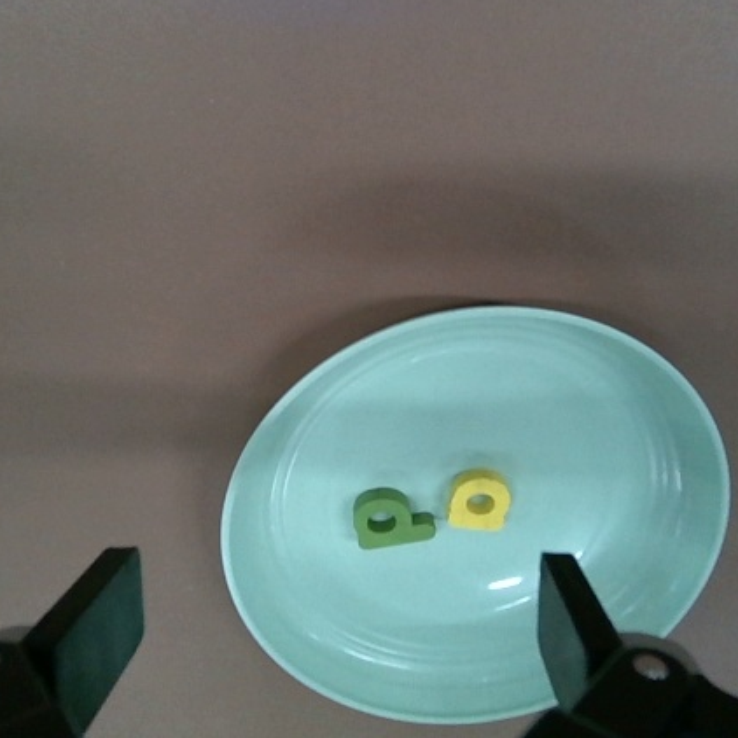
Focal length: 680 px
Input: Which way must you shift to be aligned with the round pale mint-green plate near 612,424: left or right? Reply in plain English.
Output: Right, I think.
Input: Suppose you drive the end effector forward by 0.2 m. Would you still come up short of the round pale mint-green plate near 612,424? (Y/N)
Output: N
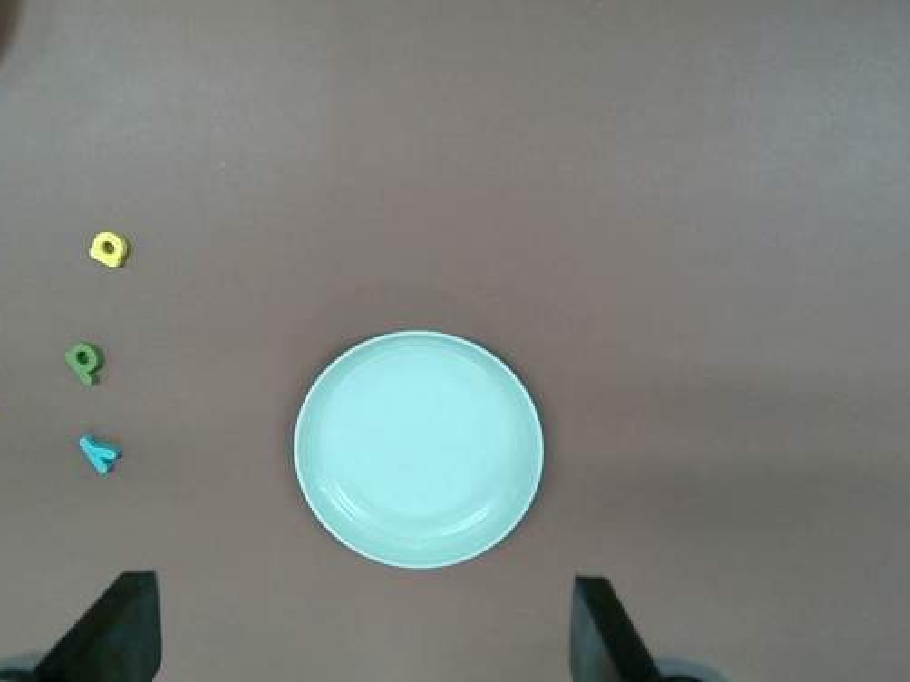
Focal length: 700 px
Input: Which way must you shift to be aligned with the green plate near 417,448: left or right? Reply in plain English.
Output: Right, I think.
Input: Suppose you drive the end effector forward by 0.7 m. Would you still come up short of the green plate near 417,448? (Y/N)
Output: N
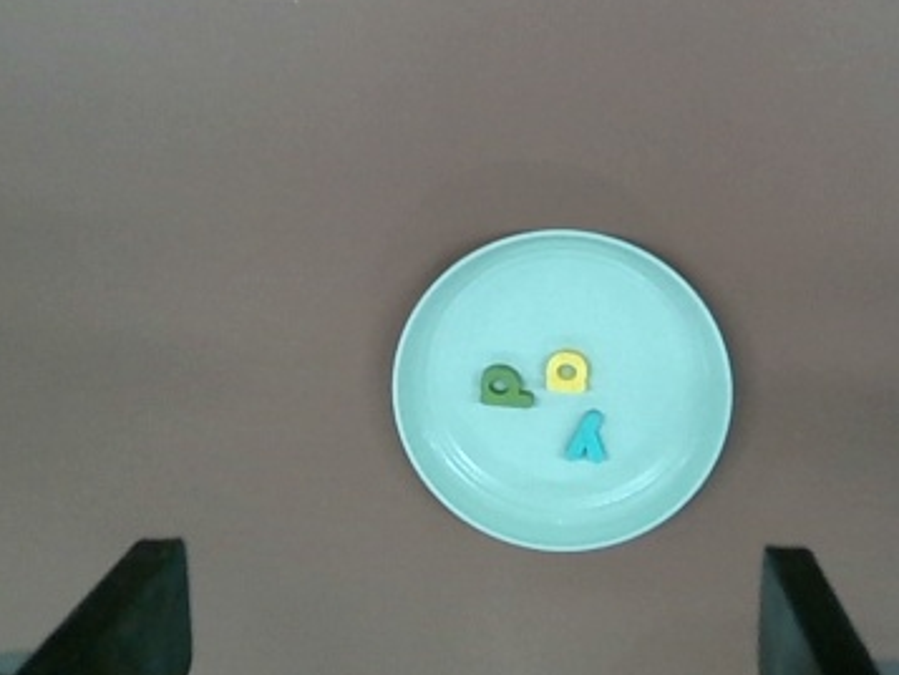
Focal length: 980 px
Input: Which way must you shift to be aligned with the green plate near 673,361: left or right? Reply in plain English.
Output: Right, I think.
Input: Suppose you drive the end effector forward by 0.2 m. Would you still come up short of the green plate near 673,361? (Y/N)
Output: Y
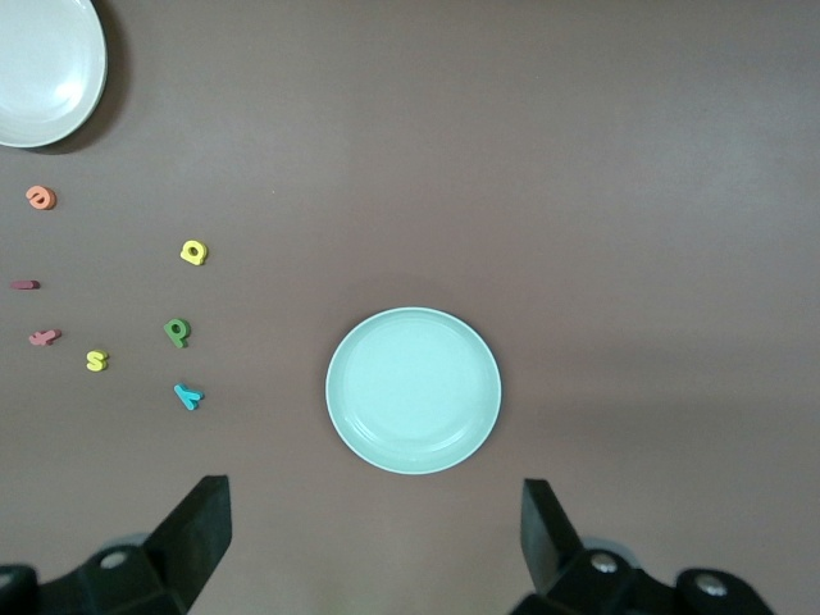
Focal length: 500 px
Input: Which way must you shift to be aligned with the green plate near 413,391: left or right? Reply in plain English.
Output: Right, I think.
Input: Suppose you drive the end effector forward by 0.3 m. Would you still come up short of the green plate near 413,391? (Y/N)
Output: Y
